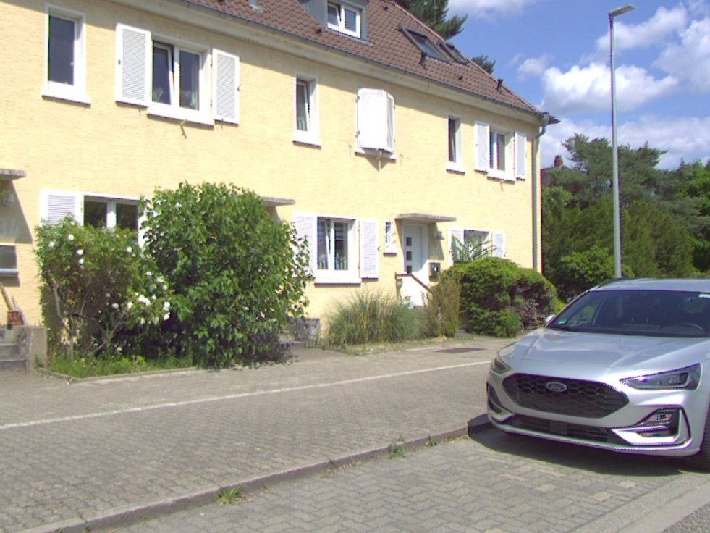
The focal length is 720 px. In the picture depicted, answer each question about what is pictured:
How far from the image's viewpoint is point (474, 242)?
64.4 feet

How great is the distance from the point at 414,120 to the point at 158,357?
10.3 m

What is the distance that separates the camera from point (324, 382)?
9.57m

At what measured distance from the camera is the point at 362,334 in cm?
1464

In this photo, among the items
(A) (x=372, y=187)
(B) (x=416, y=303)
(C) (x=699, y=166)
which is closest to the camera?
(A) (x=372, y=187)

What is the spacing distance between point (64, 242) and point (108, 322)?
2070 millimetres

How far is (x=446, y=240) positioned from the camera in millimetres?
19284

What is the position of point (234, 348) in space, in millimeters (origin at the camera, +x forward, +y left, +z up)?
(10754, 1842, -1202)

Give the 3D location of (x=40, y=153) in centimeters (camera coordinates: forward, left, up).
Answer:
(1100, 504, 176)

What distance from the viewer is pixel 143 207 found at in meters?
12.6

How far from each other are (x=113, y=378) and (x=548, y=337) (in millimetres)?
5608

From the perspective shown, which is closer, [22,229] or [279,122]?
[22,229]

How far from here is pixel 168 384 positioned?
8926mm

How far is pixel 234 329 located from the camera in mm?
10642

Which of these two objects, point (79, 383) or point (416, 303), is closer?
point (79, 383)

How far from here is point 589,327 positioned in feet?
23.2

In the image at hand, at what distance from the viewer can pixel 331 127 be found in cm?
1614

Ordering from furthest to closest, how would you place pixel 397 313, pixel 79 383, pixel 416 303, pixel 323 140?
pixel 416 303, pixel 323 140, pixel 397 313, pixel 79 383

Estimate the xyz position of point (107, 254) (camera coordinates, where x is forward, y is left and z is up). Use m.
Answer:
(10.04, 3.58, 0.17)

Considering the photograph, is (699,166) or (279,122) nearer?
(279,122)

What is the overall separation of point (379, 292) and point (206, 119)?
16.0ft

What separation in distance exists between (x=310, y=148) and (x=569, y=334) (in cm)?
985

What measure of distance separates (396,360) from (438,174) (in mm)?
7985
